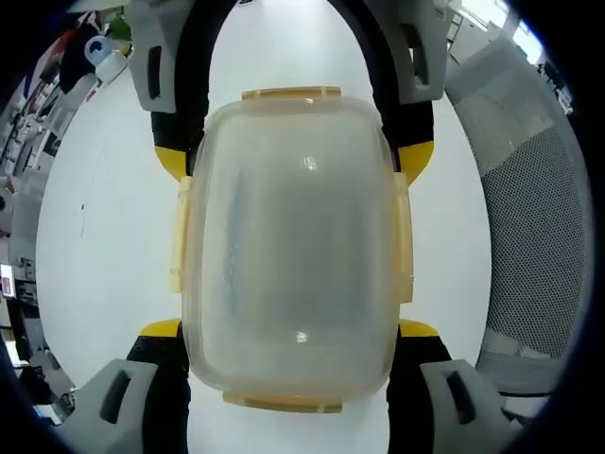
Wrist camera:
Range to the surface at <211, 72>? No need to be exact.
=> 211 mm.
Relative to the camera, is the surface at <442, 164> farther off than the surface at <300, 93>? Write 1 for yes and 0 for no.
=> 1
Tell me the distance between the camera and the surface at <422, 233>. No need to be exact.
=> 152 mm.
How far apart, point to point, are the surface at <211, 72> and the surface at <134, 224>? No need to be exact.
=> 239 mm.
